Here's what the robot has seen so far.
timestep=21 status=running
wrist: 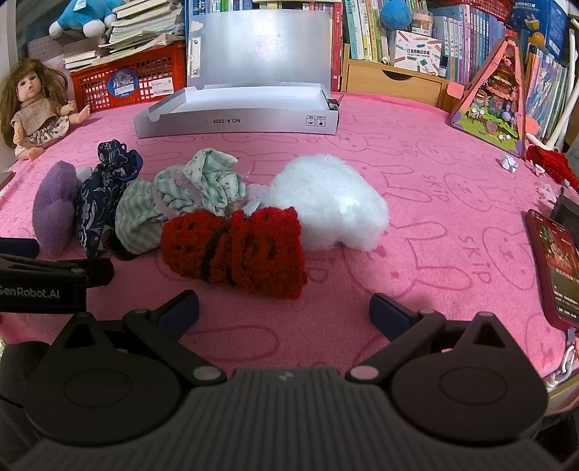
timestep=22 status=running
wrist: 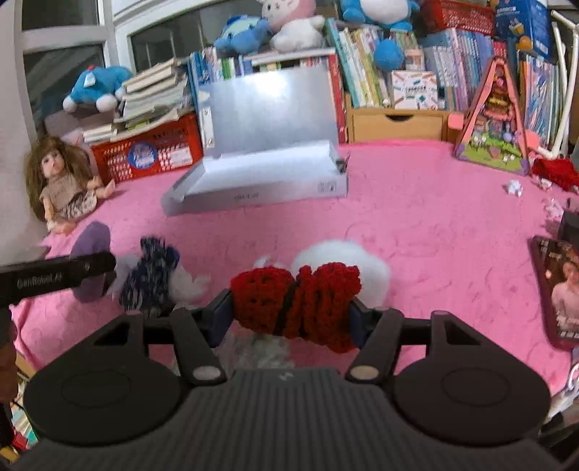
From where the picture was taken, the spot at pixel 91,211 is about 51.9 cm away.
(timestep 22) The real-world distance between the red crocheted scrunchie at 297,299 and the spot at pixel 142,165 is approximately 72.1 cm.
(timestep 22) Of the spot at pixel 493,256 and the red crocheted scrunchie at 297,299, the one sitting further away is the spot at pixel 493,256.
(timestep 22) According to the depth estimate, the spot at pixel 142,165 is 67.3 cm from the camera.
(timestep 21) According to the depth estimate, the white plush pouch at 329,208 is 16.7 cm from the camera.
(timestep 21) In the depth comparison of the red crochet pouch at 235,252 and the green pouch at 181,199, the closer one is the red crochet pouch.
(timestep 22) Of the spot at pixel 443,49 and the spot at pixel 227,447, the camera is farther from the spot at pixel 443,49.
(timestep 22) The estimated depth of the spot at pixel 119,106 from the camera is 58.2 cm.
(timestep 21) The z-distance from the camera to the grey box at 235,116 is 33.5 cm.
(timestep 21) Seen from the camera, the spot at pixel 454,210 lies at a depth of 23.4 cm.
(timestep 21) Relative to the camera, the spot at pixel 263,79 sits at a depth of 51.5 cm.
